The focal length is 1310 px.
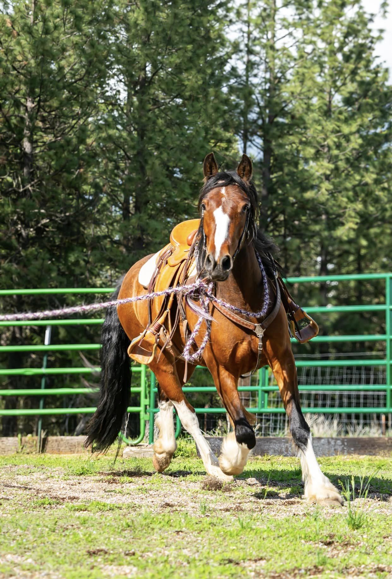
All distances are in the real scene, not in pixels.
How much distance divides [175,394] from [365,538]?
188 inches

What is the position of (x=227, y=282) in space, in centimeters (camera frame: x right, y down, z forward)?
(22, -5, 915)

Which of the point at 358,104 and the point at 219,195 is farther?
the point at 358,104

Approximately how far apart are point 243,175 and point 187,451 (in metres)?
5.59

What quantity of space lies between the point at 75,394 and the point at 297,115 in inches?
417

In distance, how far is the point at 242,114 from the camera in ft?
97.0

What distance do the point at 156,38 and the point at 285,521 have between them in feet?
57.2

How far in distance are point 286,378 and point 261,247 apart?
44.7 inches

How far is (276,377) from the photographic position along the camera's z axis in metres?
9.28

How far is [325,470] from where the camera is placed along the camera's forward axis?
11.7 m

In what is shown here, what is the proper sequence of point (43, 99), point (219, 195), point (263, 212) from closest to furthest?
point (219, 195), point (43, 99), point (263, 212)

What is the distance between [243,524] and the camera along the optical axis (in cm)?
689

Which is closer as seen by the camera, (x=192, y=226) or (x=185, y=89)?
(x=192, y=226)

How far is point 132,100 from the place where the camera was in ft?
77.2

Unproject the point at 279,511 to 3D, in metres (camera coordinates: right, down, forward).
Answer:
(0.51, 1.35, 7.94)

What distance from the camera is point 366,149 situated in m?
34.3

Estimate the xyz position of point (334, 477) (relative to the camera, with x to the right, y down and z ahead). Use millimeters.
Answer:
(1114, 1517, 10570)

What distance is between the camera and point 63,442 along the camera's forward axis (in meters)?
15.8

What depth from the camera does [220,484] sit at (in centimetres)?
949

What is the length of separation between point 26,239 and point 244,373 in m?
13.8

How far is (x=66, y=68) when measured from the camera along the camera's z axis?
22.0 metres

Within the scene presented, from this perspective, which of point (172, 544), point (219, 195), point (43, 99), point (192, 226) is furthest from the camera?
point (43, 99)
